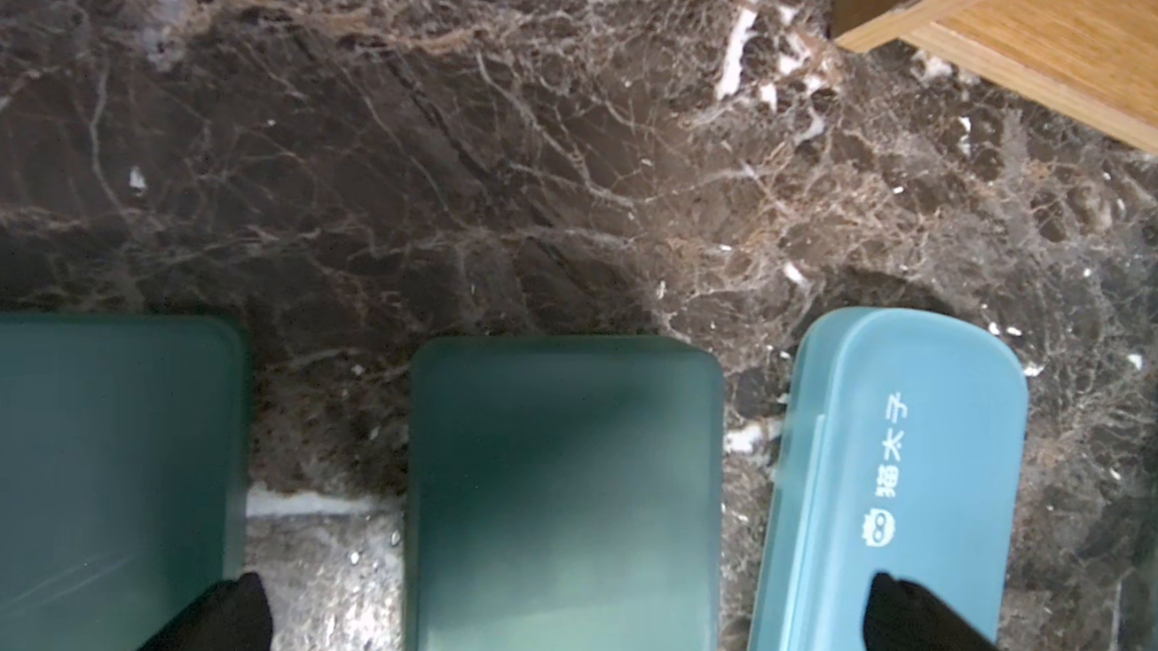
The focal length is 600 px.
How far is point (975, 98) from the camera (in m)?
0.20
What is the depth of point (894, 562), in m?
0.16
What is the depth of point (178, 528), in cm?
10.1
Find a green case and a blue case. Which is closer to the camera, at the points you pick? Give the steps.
Green case: pixel (566, 435), depth ~ 12.3 cm
Blue case: pixel (909, 395), depth ~ 16.2 cm
Comparison: 12.3 < 16.2
Closer: green case
